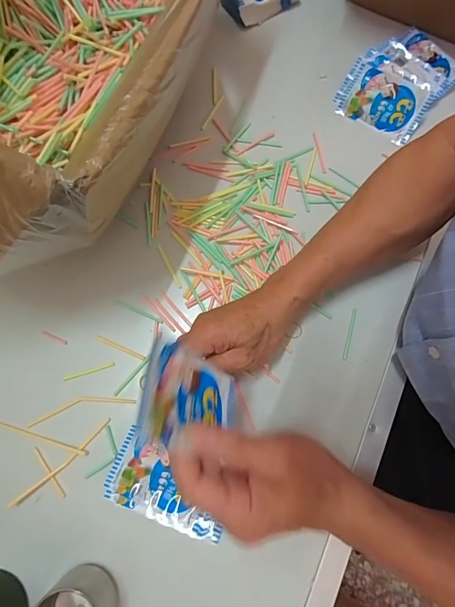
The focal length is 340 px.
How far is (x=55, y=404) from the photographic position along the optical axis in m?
0.378

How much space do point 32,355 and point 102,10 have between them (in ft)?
1.245

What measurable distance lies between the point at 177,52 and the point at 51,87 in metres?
0.161

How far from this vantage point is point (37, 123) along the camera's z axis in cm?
33.8

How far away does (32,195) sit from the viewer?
0.224m

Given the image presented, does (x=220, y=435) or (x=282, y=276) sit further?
(x=282, y=276)

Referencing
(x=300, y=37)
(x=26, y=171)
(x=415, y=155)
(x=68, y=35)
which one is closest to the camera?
(x=26, y=171)

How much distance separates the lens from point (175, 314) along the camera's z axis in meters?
0.404

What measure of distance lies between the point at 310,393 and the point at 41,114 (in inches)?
15.98

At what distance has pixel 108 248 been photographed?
0.425m

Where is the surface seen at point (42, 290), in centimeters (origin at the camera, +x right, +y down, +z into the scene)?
(-22.0, -1.6, 41.0)

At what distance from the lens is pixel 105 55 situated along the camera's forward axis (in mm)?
362

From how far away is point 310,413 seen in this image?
37.1 cm

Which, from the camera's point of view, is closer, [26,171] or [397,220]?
[26,171]

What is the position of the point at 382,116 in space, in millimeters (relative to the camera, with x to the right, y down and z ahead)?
(207, -249, 460)

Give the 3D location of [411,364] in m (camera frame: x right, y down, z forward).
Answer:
(0.184, 0.061, 0.345)

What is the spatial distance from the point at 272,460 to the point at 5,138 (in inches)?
14.76

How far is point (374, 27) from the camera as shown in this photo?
54.1 centimetres

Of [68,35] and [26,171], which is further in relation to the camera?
[68,35]

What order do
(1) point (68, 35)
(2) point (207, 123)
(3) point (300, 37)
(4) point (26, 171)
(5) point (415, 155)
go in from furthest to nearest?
(3) point (300, 37) > (2) point (207, 123) > (1) point (68, 35) > (5) point (415, 155) > (4) point (26, 171)

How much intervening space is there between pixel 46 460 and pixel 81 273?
20.9 centimetres

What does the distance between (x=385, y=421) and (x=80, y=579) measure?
33.3cm

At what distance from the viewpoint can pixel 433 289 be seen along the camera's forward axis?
0.305 metres
